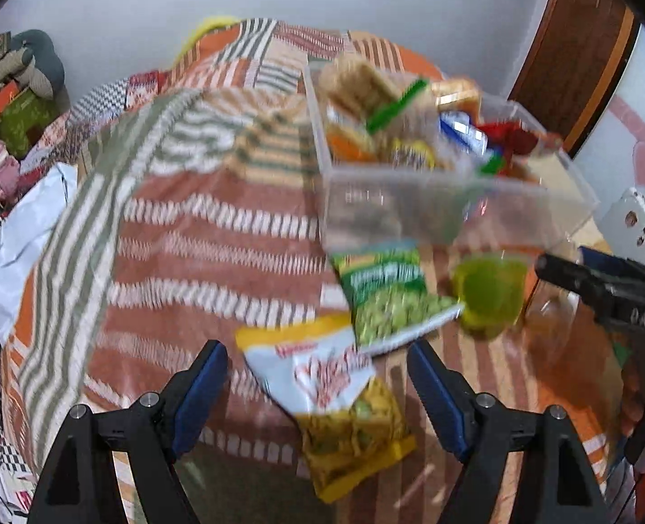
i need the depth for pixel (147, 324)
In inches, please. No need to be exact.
Approx. 6 inches
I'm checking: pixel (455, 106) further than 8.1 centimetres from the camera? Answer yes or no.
Yes
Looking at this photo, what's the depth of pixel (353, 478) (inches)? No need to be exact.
Approx. 3 inches
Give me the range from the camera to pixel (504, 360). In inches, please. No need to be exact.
Approx. 6 inches
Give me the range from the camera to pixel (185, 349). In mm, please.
Approx. 126 millimetres
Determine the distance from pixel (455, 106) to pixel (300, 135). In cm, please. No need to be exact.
Approx. 15 centimetres
